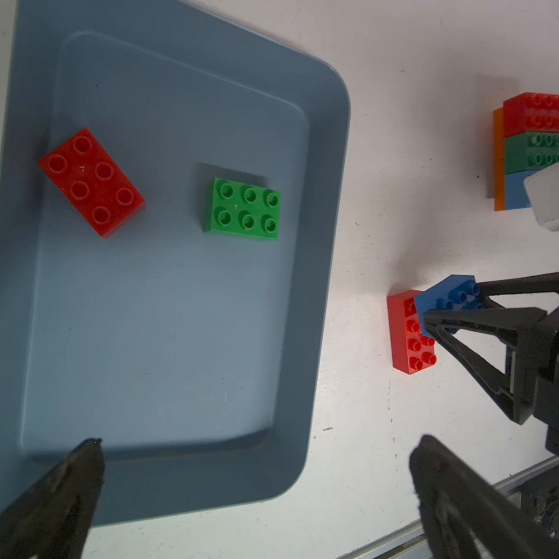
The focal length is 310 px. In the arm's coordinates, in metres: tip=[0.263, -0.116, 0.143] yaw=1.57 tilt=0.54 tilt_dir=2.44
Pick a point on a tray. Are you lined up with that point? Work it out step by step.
Tray: at (157, 339)
Going straight down, the gripper lands at: (191, 340)
Gap right in the picture ≈ -0.023 m
Gap up in the picture ≈ 0.003 m
Picture right, in the arm's axes = (cos(yaw), sin(yaw)) = (cos(1.57), sin(1.57)) = (0.001, 1.000)
Picture up, in the arm's axes = (-sin(yaw), cos(yaw)) = (-1.000, 0.001)
Move = gap right * picture right + gap up * picture up = -0.023 * (0.001, 1.000) + 0.003 * (-1.000, 0.001) = (-0.003, -0.023) m
Target = tip + move = (0.263, -0.116) + (-0.003, -0.023) = (0.260, -0.139) m
Distance to move = sqrt((-0.003)^2 + (-0.023)^2) = 0.023 m
Lined up (within 0.02 m)? 0.023 >= 0.02, so no
